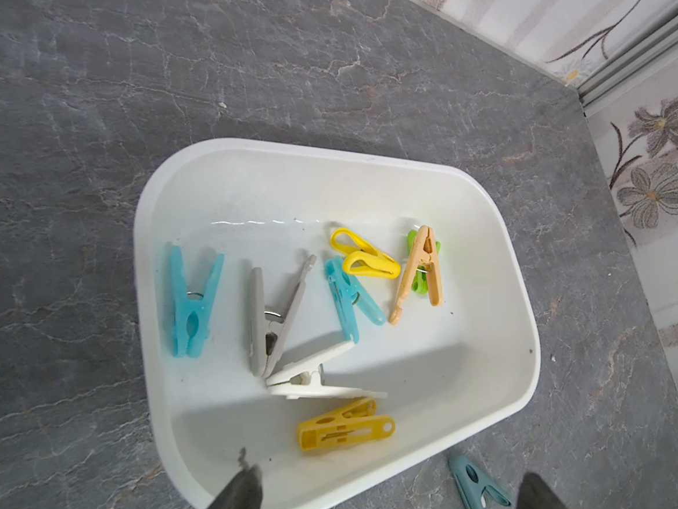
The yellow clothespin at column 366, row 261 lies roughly 0.175 m from the fingertips.
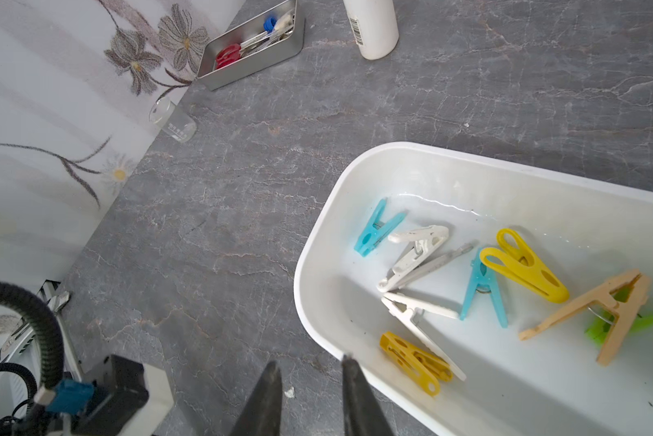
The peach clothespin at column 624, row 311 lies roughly 0.206 m from the fingertips.
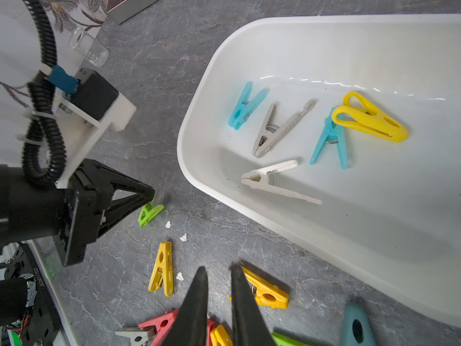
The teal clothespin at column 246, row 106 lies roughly 0.181 m from the fingertips.
